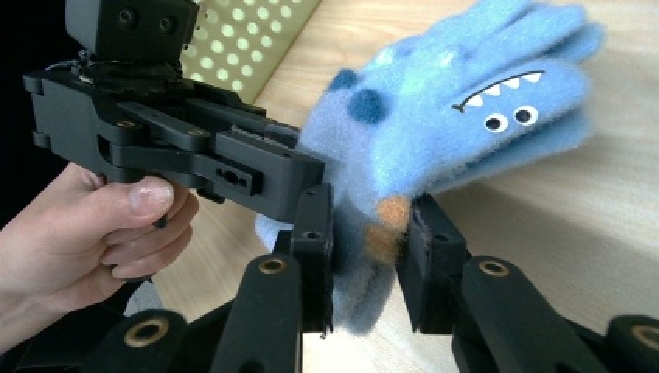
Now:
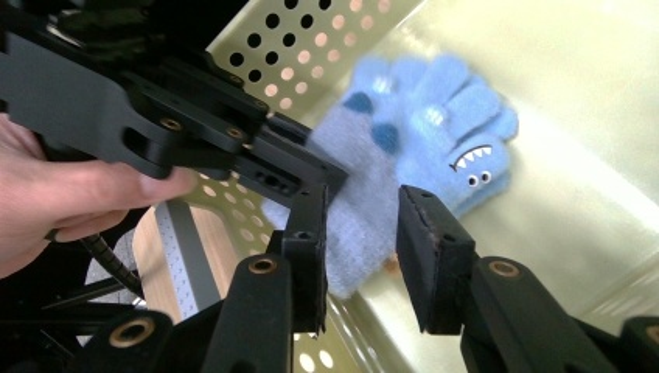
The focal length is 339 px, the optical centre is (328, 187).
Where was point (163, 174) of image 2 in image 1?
moved
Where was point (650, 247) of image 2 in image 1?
[293, 23]
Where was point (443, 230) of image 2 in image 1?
on the gripper
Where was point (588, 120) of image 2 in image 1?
out of view
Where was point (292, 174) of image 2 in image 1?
moved
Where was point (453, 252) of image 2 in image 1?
on the gripper
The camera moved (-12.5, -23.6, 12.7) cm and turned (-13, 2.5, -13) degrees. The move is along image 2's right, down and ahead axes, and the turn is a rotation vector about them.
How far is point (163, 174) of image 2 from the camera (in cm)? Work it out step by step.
Same point in image 1: it moved, so can't triangulate
Depth ≈ 11.2 cm
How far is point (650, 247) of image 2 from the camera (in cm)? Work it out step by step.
Same point in image 1: (293, 23)
Lens distortion: small
With the camera's turn undone = (293, 23) rotated by (13, -2.5, 13) degrees = (325, -92)
Disparity in y = -92 − 247 = -339 px
Pixels from centre = -92 − 187 = -279 px
Depth = (focal length × move down − pixels from centre × move ahead) / disparity = (339 × (-23.6) − (-279) × 12.7) / (-339) = (-8000.4 − (-3543.3)) / (-339) = -4457.1 / (-339) = 13.1 cm
